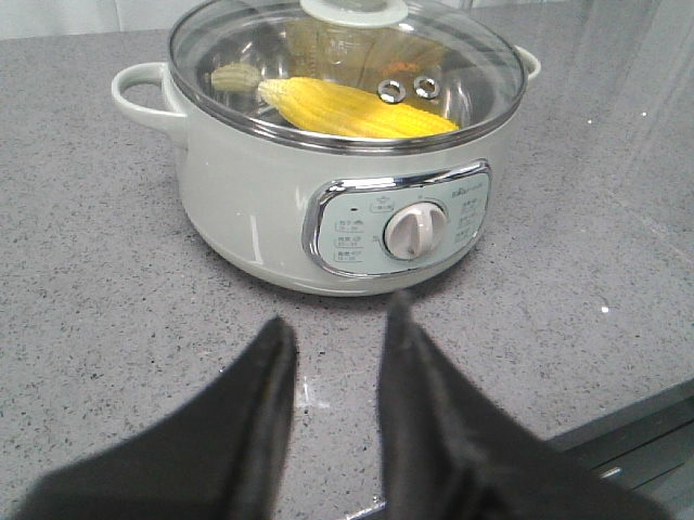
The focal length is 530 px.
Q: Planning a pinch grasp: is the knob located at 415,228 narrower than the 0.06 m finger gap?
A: Yes
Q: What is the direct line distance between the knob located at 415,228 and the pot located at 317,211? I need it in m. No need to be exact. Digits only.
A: 0.06
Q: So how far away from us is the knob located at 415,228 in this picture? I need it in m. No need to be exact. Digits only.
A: 0.31
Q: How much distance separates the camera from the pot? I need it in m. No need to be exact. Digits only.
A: 0.30
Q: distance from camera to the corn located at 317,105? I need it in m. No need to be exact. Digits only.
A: 0.41
